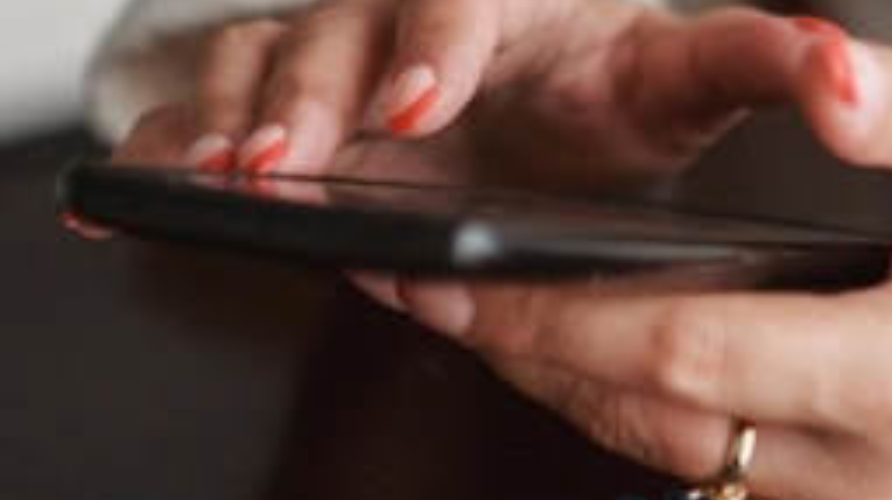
Physically, the black smartphone at pixel [463, 225] is about 6 inches in length.
In camera coordinates, the black smartphone at pixel [463, 225] has a depth of 27 inches.
